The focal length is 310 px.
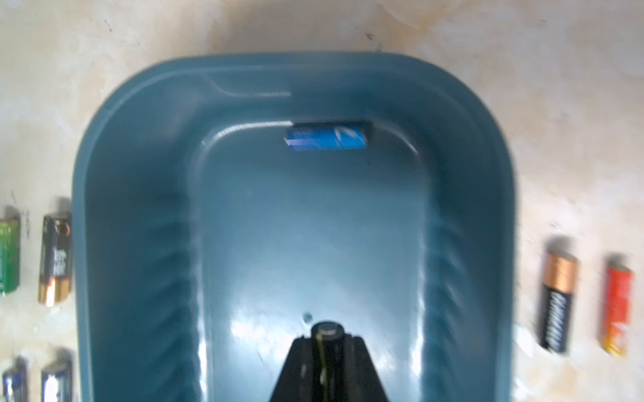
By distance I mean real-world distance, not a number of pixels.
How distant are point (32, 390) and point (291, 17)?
0.891 feet

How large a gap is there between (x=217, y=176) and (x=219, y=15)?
85 mm

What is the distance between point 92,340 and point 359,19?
18.6cm

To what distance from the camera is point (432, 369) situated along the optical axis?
0.183 m

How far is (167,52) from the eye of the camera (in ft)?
0.559

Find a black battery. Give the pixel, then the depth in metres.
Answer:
[325, 371], 0.085 metres

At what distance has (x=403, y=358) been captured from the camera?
0.609 feet

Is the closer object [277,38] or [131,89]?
[131,89]

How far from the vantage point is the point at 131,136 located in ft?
0.423

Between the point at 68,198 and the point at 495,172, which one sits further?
the point at 68,198

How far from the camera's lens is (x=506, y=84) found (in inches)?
6.55

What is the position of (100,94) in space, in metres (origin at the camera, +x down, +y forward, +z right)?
(-0.059, 0.175, -0.130)

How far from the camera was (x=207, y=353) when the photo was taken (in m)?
0.189

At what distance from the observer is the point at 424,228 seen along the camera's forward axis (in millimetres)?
175

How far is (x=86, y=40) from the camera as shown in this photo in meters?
0.171

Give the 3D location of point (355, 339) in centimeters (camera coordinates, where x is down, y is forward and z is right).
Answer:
(3.7, 9.2, 1.0)

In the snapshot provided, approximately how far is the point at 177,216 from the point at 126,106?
74 mm

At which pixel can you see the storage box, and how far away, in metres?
(131, 243), 0.142 metres

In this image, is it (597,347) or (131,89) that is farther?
(597,347)
